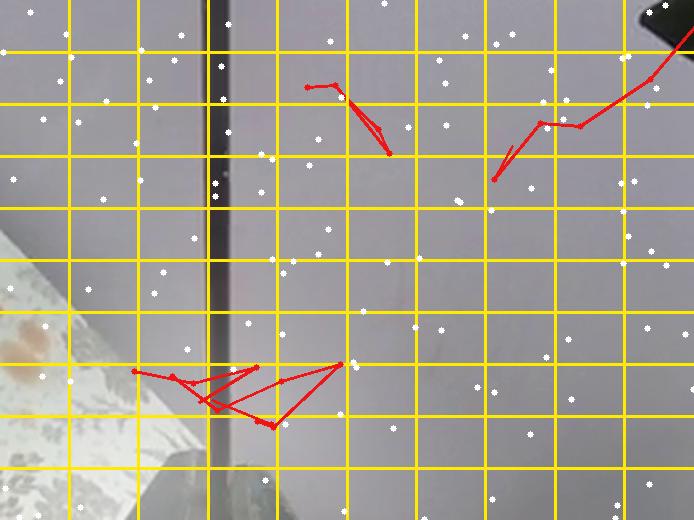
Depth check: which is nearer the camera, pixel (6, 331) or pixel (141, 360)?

pixel (6, 331)

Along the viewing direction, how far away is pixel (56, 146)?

about 0.872 meters

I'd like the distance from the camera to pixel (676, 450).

about 0.811 meters

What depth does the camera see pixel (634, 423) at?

about 0.815 meters

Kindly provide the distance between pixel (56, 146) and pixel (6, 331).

about 0.189 meters

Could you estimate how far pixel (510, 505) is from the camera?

about 0.853 meters

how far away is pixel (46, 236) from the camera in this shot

about 0.888 meters

